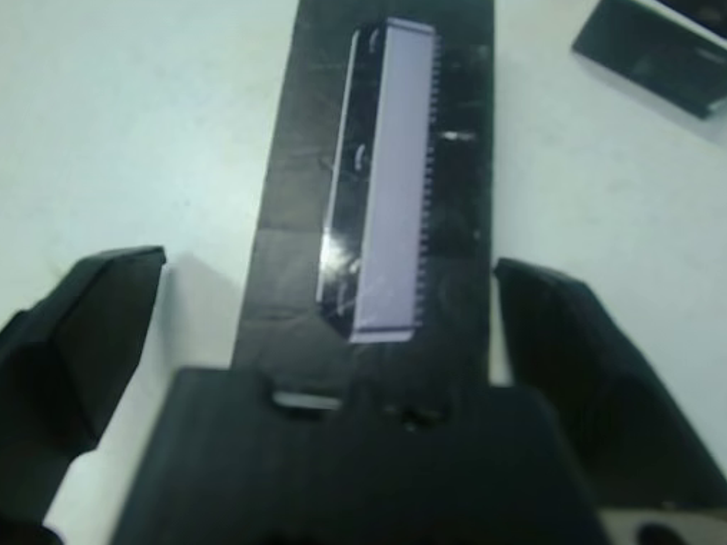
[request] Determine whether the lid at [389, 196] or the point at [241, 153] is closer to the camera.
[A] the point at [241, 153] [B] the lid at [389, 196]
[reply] [B] the lid at [389, 196]
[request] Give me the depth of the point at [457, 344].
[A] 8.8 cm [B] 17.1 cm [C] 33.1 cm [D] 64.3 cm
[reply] [A] 8.8 cm
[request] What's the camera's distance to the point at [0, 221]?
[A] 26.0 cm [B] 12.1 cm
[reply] [B] 12.1 cm
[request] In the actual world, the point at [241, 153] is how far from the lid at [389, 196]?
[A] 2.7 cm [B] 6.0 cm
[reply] [B] 6.0 cm
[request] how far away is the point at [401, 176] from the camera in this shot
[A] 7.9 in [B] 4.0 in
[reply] [B] 4.0 in
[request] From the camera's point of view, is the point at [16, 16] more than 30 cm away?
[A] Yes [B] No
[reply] [B] No
